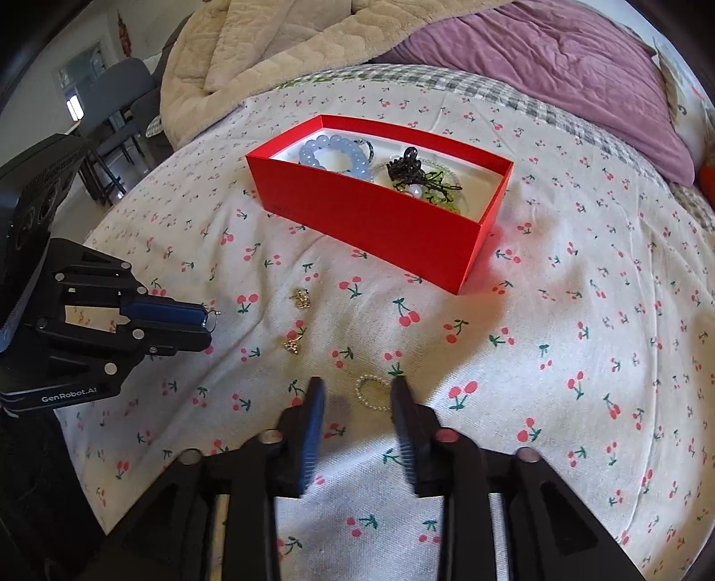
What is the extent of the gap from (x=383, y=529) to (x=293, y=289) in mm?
145

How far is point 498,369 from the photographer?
118 mm

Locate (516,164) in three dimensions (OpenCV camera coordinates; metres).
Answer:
(0.159, -0.150, 0.212)

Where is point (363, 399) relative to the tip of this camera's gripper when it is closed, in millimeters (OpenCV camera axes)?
(1, 5, 3)

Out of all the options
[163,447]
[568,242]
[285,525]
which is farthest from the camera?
[568,242]

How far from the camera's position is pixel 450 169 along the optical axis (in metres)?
0.174

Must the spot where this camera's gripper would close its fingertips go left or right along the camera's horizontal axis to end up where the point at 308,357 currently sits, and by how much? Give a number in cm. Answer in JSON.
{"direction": "left", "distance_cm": 2.9}

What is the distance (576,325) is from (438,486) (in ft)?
0.412

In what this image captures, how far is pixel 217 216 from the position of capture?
0.217m

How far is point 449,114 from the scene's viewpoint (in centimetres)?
27.1

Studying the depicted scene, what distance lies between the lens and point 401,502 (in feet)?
0.338

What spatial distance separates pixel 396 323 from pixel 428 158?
132 mm

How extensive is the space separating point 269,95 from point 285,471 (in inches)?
23.31

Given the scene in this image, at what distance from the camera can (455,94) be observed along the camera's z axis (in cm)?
26.5

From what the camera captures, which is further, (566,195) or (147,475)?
(566,195)

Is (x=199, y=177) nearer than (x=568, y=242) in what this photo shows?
No

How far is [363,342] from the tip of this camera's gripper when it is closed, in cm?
2.9

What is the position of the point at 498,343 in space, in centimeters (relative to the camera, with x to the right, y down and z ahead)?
(6.9, 1.4, 12.2)

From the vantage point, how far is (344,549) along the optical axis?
9.1cm

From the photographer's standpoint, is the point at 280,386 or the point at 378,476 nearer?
the point at 378,476

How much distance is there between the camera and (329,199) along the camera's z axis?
0.536 ft

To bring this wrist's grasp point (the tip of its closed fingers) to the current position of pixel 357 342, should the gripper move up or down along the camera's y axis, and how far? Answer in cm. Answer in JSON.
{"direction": "up", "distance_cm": 2.2}

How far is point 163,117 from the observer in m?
0.512

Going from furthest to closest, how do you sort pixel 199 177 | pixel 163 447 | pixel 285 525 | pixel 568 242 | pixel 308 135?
pixel 199 177 → pixel 308 135 → pixel 568 242 → pixel 163 447 → pixel 285 525

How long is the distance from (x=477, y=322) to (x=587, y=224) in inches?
6.77

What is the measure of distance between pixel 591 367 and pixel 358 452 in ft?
0.471

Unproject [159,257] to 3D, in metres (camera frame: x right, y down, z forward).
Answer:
(-0.184, -0.054, 0.203)
